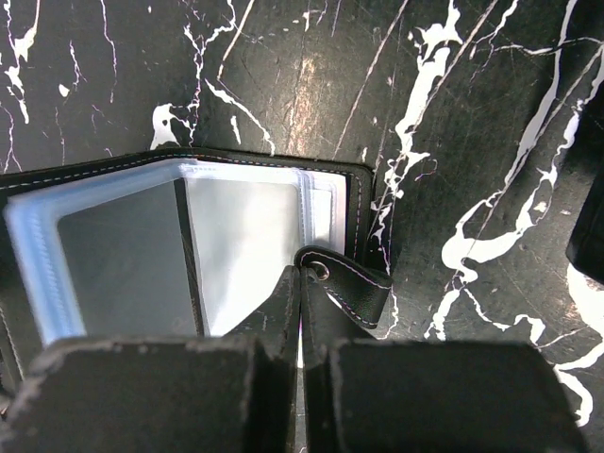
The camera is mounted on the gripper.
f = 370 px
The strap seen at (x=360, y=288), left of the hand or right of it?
right
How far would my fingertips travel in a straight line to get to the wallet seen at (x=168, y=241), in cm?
approximately 5.6 cm
